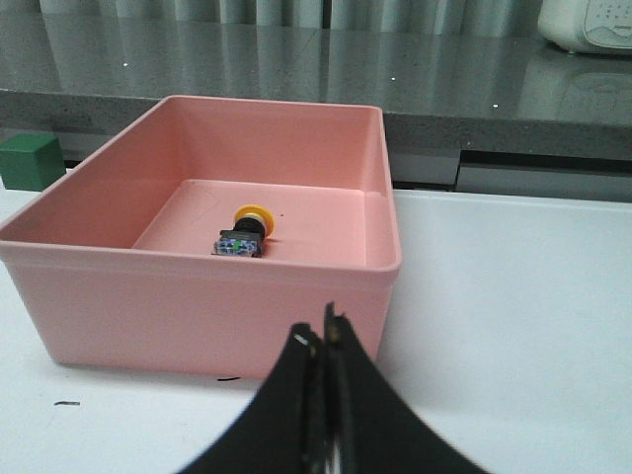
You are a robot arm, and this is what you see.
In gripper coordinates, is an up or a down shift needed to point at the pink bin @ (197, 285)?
Down
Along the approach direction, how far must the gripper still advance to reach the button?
Approximately 12.0 inches
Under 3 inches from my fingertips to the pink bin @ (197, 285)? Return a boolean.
False
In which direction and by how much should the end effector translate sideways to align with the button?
2.6 inches left
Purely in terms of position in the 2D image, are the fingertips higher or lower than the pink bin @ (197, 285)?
Lower
